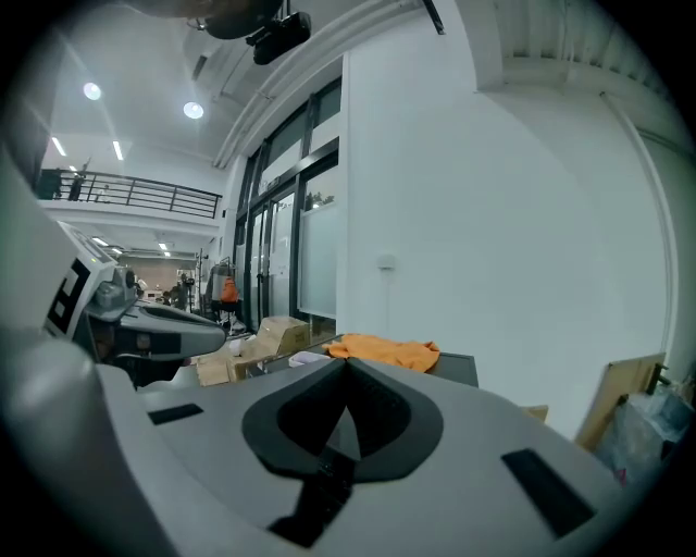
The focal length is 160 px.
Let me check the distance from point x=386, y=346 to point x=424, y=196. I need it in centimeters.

83.6 cm

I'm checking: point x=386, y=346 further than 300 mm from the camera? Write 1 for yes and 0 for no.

1

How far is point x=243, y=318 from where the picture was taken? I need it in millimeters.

2936 mm

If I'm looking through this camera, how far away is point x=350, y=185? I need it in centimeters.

116.6 cm

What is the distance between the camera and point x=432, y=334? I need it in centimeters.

81.1 cm

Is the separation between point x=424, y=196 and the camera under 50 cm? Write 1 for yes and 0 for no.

0

